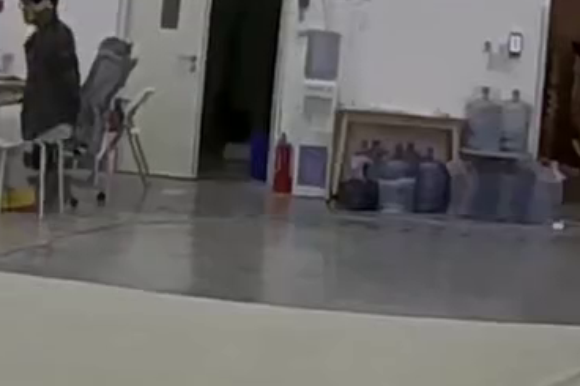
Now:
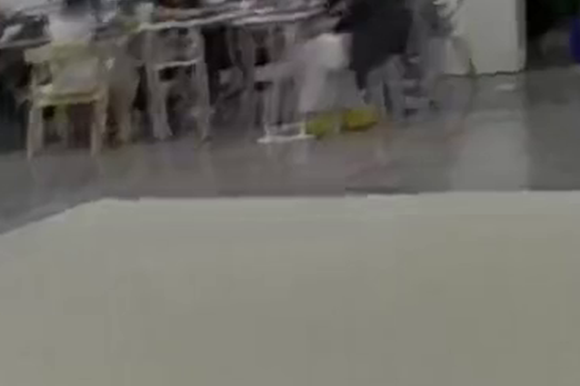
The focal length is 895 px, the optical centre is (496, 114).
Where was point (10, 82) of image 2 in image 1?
out of view
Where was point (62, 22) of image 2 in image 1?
out of view
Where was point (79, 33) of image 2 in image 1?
out of view
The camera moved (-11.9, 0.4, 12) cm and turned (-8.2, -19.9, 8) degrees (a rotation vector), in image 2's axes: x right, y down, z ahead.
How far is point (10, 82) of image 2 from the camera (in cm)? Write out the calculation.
Match in image 1: out of view, so can't triangulate
Depth ≈ 557.9 cm
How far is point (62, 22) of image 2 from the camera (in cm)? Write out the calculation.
Match in image 1: out of view, so can't triangulate
Depth ≈ 506.2 cm
